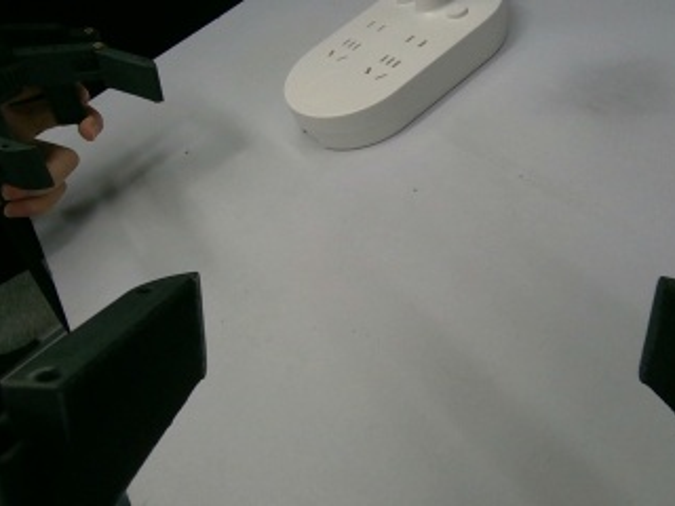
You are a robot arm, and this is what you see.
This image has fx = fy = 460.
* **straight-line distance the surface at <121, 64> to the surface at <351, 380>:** 23.9cm
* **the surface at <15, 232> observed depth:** 39.7cm
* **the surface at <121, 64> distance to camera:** 29.4cm
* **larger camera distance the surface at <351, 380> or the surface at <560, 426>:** the surface at <351, 380>
